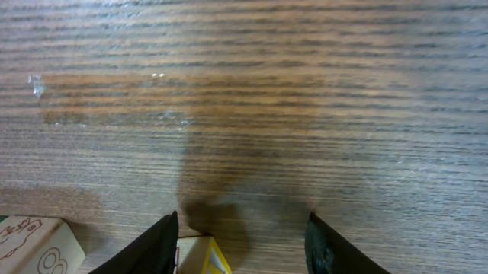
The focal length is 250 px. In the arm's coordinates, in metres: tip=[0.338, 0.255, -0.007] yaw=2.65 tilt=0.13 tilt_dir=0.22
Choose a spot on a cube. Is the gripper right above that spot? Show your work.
Cube: pixel (199, 256)
Spot straight below the gripper: (242, 218)
Offset right in the image ≈ -0.017 m
Offset up in the image ≈ -0.013 m
Image right, in the arm's axes = (cos(yaw), sin(yaw)) = (cos(2.65), sin(2.65)) = (-0.882, 0.472)
Image up, in the arm's axes = (-sin(yaw), cos(yaw)) = (-0.472, -0.882)
Move = offset right * image right + offset up * image up = -0.017 * (-0.882, 0.472) + (-0.013) * (-0.472, -0.882) = (0.021, 0.003) m
Goal = tip + move = (0.338, 0.255) + (0.021, 0.003) = (0.359, 0.258) m
Distance to move = sqrt(0.021^2 + 0.003^2) = 0.021 m
Lined up (within 0.02 m)? 0.021 >= 0.02, so no
